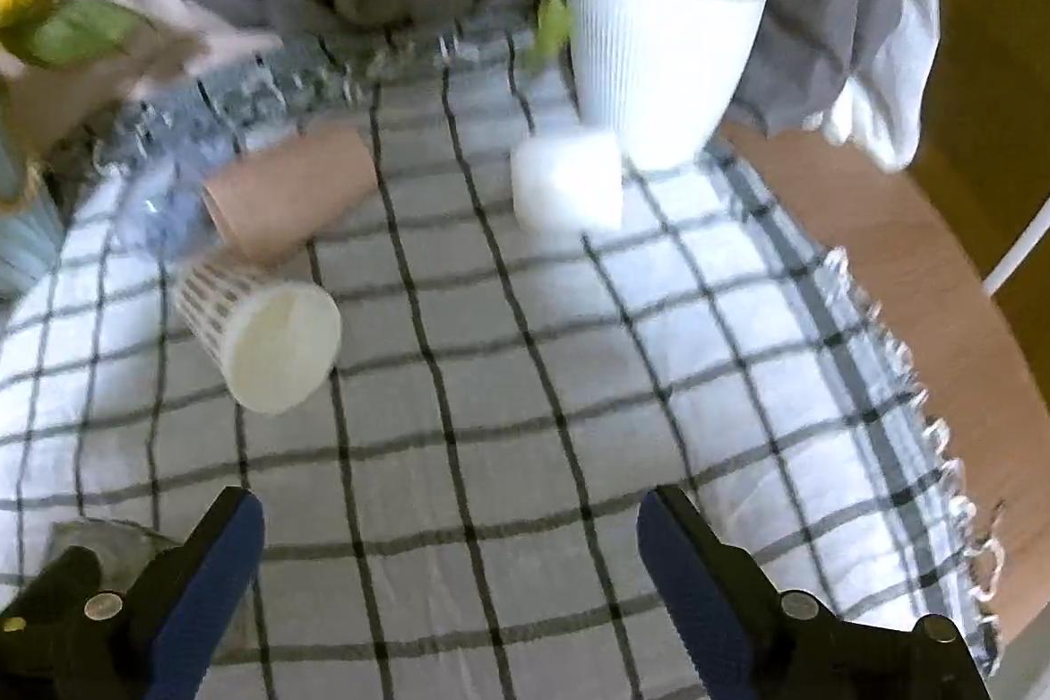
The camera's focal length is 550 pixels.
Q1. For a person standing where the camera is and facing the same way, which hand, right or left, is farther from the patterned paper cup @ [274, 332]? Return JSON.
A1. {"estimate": "right"}

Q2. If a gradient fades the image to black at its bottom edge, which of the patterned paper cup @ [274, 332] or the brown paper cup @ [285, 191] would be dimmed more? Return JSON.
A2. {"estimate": "the patterned paper cup"}

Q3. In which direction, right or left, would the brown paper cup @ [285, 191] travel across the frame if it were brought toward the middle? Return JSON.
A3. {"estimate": "right"}

